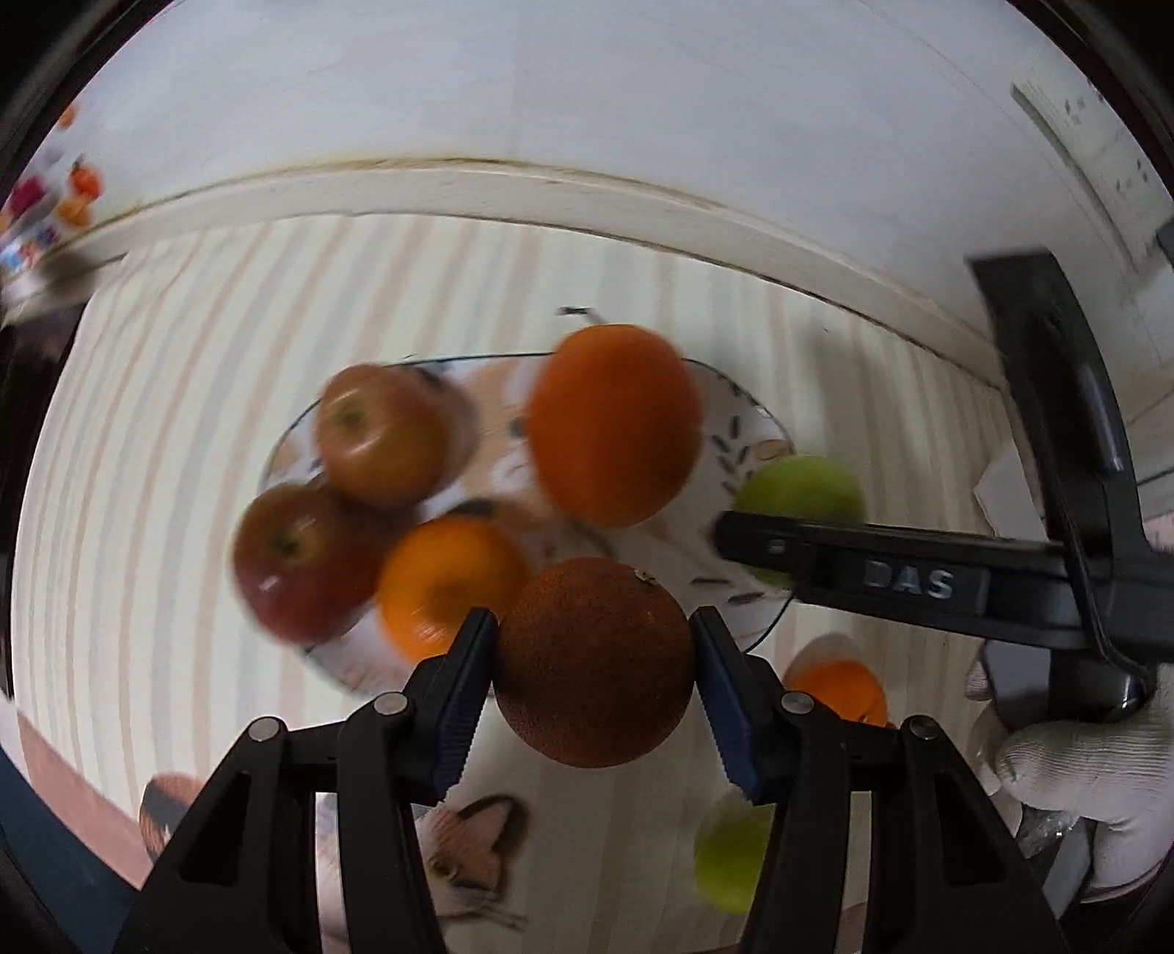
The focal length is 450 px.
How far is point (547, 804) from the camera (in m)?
0.187
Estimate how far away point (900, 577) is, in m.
0.083
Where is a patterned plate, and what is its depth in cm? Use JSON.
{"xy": [670, 544], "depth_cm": 22.5}
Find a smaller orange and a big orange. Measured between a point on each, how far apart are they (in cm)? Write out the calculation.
Smaller orange: at (454, 564), depth: about 15.6 cm
Big orange: at (613, 415), depth: about 15.8 cm
Gap in the image plane: about 7.8 cm
Depth gap = 15.8 - 15.6 = 0.2 cm
Distance = sqrt(gap in the image plane^2 + depth gap^2) = sqrt(7.8^2 + 0.2^2) = 7.8 cm
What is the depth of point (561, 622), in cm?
9.7
